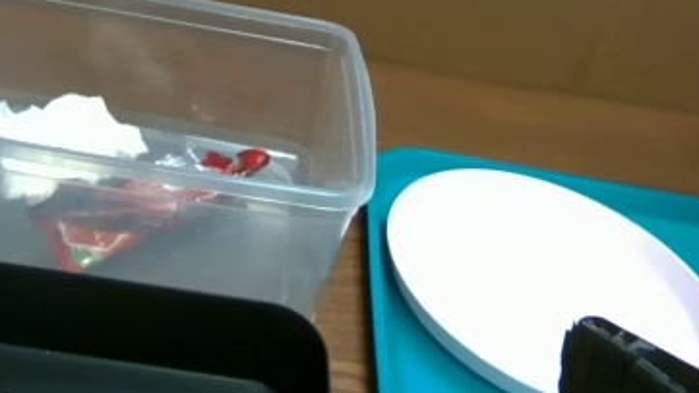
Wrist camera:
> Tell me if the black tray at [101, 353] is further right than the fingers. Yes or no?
no
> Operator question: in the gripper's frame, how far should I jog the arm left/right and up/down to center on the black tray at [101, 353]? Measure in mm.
left 72 mm; down 142 mm
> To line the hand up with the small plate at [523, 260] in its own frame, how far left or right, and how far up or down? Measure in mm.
right 156 mm; down 170 mm
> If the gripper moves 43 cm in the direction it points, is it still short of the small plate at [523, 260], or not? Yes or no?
no
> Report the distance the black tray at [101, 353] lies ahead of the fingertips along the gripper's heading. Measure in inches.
about 5.2 in
